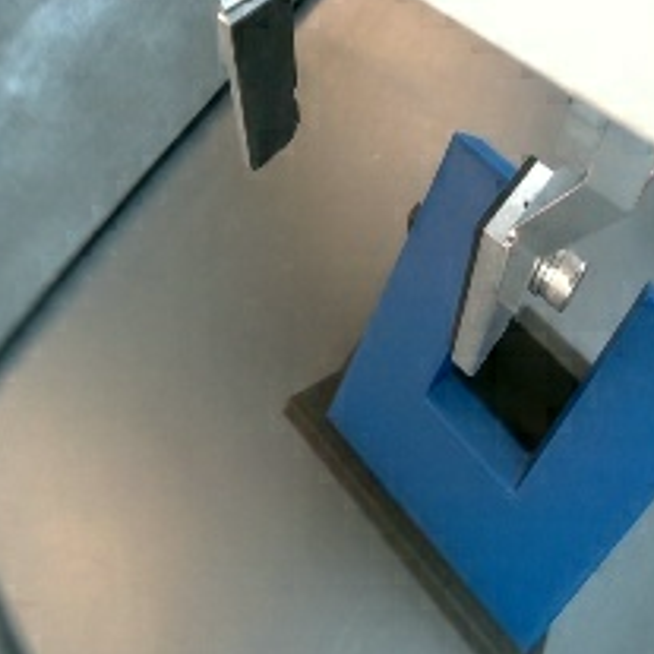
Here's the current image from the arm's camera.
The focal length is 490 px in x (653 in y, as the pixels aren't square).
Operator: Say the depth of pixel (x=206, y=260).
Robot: 27.4 centimeters
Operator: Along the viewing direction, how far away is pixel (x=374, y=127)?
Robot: 28.2 centimeters
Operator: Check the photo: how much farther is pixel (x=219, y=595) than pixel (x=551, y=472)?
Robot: 6.3 centimeters
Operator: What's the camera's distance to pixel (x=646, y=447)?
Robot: 14.4 centimeters
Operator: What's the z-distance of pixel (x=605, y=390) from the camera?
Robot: 14.9 centimeters
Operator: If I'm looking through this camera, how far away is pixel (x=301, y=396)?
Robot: 21.1 centimeters
